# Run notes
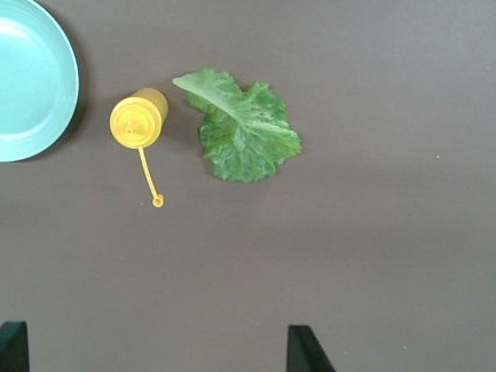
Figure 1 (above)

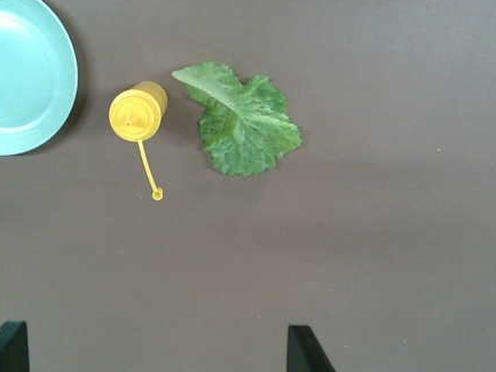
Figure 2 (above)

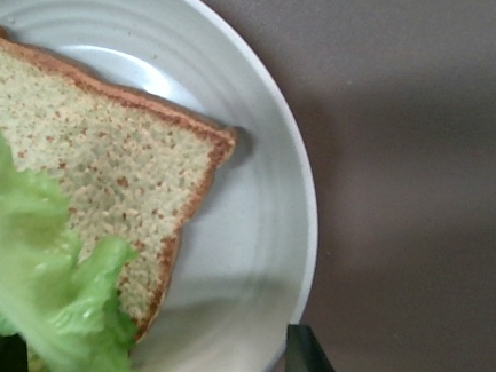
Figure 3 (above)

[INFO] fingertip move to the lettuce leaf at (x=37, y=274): 3.6 centimeters to the left, 3.2 centimeters up and 2.5 centimeters back.
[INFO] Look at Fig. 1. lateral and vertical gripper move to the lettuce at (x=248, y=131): 8.3 centimeters to the right and 6.8 centimeters up.
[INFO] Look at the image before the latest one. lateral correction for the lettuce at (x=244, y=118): 7.8 centimeters to the right.
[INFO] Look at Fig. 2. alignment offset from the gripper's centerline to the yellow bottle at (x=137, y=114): 3.4 centimeters to the left and 8.5 centimeters up.
